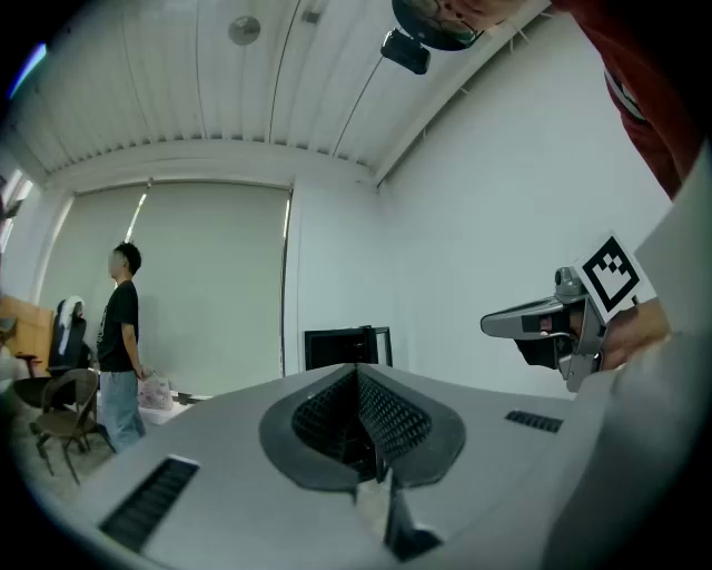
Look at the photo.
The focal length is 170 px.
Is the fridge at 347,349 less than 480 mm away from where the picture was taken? no
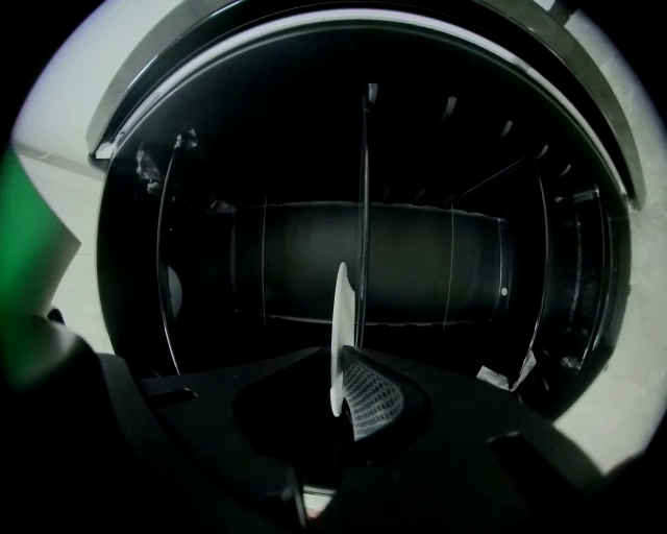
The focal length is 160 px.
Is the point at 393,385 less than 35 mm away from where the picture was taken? no
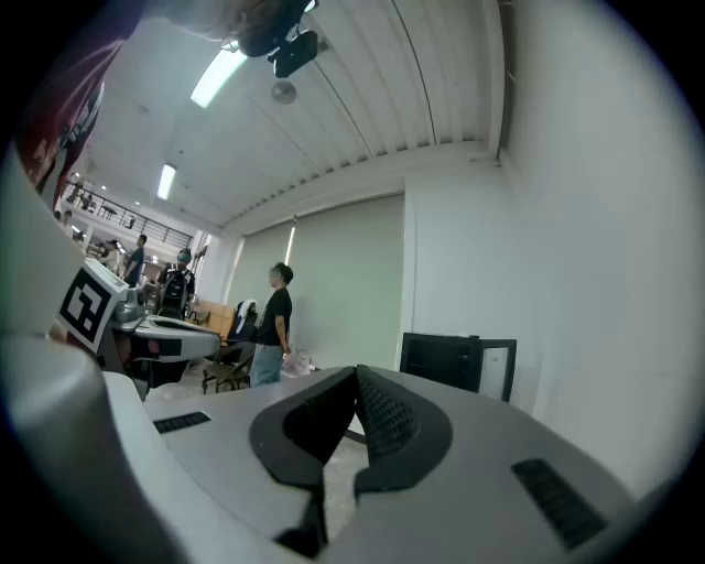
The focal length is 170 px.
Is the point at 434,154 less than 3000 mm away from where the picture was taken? yes
